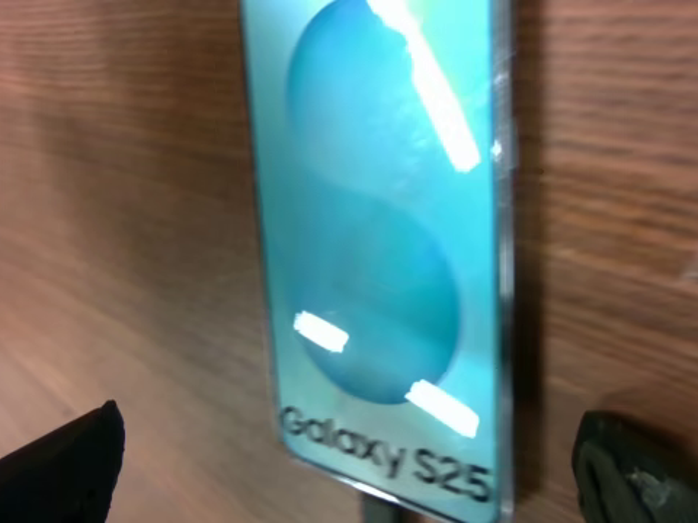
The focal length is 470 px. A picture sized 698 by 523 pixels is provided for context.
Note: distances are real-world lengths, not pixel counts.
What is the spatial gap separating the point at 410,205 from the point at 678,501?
0.219ft

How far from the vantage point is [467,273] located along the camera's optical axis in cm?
9.6

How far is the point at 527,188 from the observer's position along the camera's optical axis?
9.5cm

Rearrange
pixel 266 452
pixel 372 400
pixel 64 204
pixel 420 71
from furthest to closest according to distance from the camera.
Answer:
pixel 64 204 → pixel 266 452 → pixel 372 400 → pixel 420 71

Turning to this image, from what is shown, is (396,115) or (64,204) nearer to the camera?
(396,115)

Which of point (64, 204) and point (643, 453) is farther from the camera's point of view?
point (64, 204)

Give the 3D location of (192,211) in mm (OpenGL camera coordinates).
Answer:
(-53, 17, -159)

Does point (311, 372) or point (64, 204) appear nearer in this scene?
point (311, 372)

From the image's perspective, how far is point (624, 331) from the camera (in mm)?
89

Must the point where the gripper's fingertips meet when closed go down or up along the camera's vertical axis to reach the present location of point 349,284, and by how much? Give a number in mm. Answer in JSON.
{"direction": "up", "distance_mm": 29}

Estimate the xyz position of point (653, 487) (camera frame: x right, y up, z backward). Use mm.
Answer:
(46, -34, -71)

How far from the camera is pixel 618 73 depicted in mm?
83

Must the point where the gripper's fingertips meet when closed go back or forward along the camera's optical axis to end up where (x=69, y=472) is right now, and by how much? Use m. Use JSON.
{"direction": "back", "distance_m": 0.017}

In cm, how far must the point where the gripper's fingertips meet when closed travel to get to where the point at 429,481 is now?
3.0

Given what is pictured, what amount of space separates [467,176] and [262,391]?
98 mm

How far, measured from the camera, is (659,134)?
0.081m

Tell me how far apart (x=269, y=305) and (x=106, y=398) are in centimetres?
13.5

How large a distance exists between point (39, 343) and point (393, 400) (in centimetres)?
22.8

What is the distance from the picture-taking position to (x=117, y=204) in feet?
0.608

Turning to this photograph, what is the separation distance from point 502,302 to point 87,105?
0.178m

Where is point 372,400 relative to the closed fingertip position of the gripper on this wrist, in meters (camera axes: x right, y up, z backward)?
(0.006, 0.000, -0.021)

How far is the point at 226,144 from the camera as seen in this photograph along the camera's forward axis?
0.471 feet

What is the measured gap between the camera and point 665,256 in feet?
0.273

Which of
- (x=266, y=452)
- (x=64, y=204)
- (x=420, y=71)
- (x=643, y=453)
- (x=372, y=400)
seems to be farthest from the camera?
(x=64, y=204)

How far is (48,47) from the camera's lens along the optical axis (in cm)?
19.7

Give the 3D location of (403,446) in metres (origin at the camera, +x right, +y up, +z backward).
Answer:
(0.013, -0.044, -0.113)
